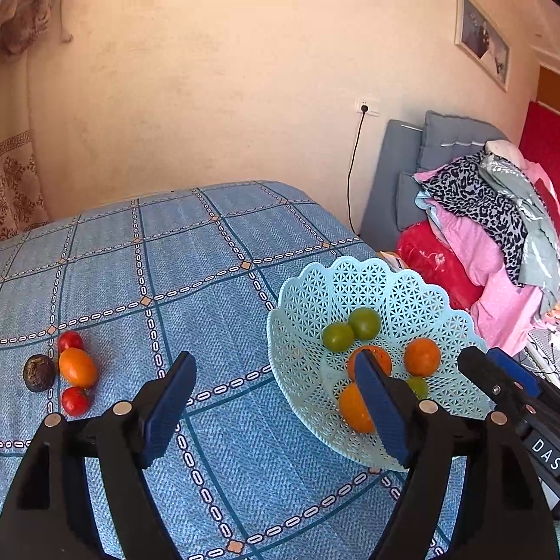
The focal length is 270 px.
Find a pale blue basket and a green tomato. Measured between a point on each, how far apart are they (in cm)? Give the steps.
Pale blue basket: at (310, 374), depth: about 21.5 cm
Green tomato: at (338, 337), depth: about 23.2 cm
Offset across the image: about 3.9 cm
Depth offset = 23.2 - 21.5 = 1.7 cm
Straight-line distance = sqrt(offset across the image^2 + depth offset^2) = sqrt(3.9^2 + 1.7^2) = 4.3 cm
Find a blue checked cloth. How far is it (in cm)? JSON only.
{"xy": [152, 278], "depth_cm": 29.5}
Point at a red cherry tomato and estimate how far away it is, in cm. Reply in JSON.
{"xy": [75, 401], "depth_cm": 15.9}
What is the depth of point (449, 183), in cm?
111.1
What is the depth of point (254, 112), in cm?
93.7
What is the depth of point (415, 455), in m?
0.054
